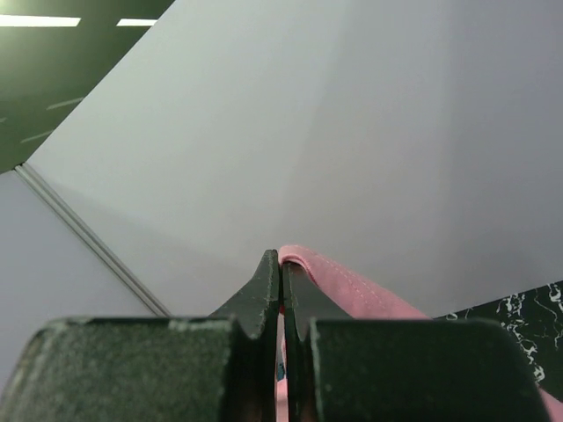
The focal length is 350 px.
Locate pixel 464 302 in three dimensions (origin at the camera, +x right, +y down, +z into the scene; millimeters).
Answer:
(430, 212, 822)

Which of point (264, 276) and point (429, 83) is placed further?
point (429, 83)

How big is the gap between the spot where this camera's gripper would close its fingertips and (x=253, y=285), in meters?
0.046

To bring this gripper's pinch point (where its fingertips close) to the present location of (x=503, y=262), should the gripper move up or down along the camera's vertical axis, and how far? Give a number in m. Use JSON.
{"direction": "down", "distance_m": 0.085}

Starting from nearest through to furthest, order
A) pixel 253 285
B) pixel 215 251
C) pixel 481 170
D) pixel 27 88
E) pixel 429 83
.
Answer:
pixel 253 285 → pixel 429 83 → pixel 481 170 → pixel 215 251 → pixel 27 88

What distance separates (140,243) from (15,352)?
0.368 m

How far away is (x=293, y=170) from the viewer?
0.759 metres

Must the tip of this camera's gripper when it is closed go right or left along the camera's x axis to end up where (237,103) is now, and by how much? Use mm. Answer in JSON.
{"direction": "left", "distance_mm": 99}

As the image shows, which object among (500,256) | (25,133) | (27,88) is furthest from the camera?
(25,133)

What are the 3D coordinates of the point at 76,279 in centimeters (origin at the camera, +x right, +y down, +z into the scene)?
(-57.4, 17.8, 94.2)

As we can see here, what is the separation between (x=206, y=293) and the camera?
1.011 metres

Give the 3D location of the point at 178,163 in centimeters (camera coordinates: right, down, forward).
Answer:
(-25.6, -12.4, 82.5)

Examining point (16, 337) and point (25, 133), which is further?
point (25, 133)

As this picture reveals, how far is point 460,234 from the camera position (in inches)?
29.08

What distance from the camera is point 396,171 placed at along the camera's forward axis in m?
0.706

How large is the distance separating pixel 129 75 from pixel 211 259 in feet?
1.613

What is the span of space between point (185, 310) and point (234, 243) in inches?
13.23

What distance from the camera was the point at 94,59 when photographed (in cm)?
321.1

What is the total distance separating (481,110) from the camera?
2.016 ft

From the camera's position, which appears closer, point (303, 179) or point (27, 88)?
point (303, 179)

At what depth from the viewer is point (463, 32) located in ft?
1.862

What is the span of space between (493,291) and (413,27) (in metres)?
0.597

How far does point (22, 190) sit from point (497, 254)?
1221mm

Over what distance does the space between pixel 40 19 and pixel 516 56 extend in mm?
3488

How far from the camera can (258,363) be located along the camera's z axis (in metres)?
0.050

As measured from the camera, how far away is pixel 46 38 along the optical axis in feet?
9.395

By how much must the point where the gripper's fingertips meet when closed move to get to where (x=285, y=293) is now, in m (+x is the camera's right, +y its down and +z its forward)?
(0.002, 0.003, -0.049)
